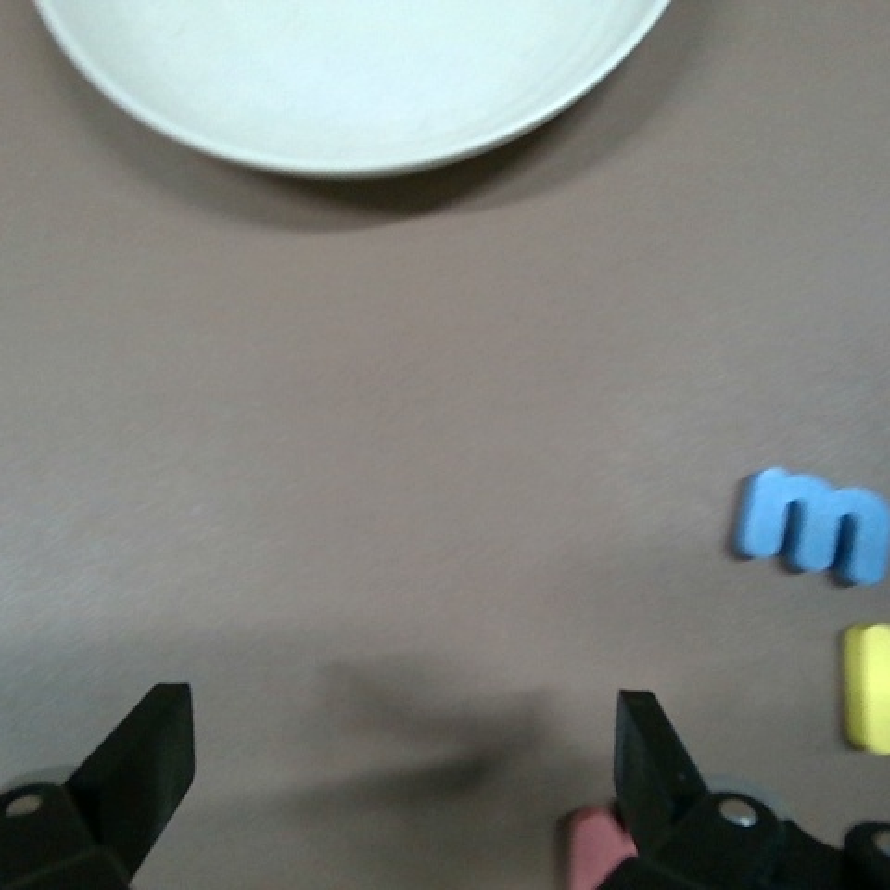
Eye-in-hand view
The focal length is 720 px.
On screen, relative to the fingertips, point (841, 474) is higher.
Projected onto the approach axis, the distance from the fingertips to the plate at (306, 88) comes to 7 cm.
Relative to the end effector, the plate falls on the left.
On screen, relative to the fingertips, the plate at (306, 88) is higher.
